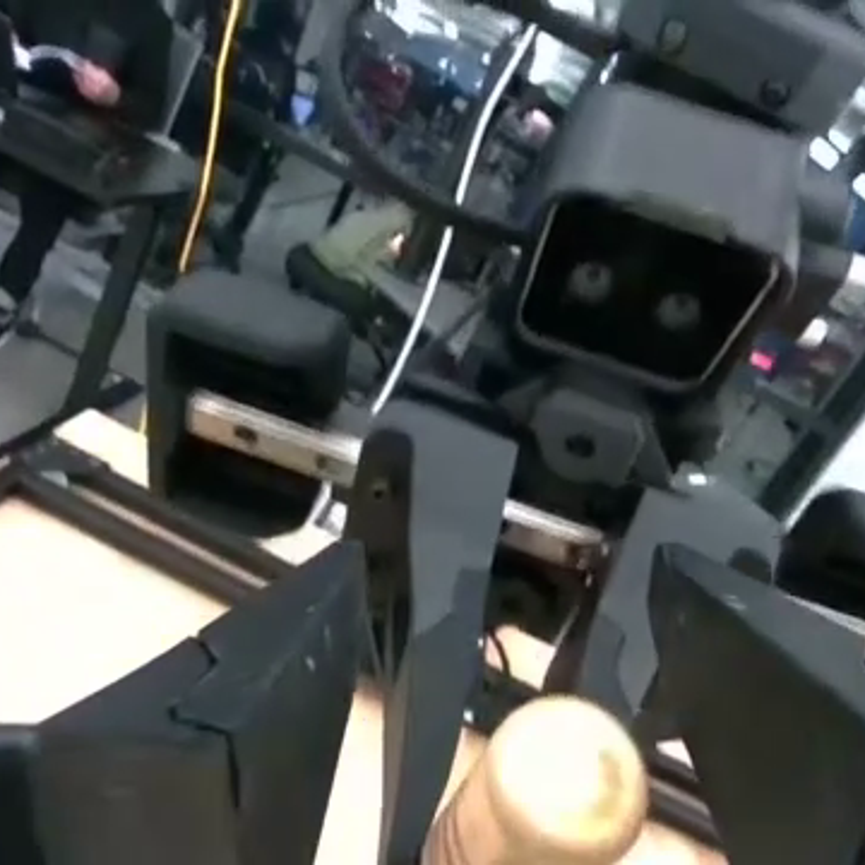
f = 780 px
> How big is the gap between the gripper tips and the wooden handle (inches)? Format: JSON
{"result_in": 1.6}
